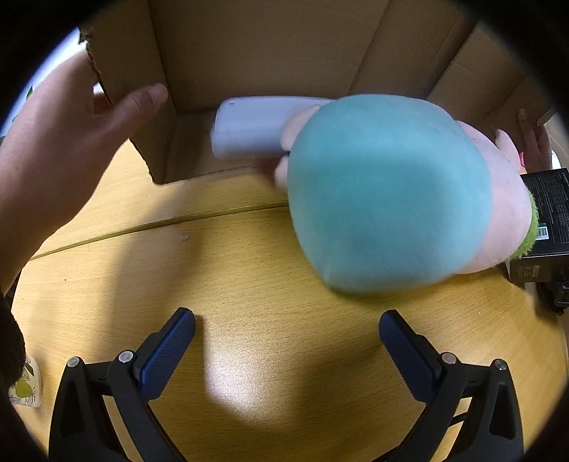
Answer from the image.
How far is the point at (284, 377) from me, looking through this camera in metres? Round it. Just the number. 0.11
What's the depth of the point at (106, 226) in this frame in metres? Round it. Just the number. 0.16
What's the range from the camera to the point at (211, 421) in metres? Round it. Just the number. 0.09
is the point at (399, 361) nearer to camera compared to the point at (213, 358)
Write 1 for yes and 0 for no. 1
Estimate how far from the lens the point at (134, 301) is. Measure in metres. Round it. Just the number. 0.13
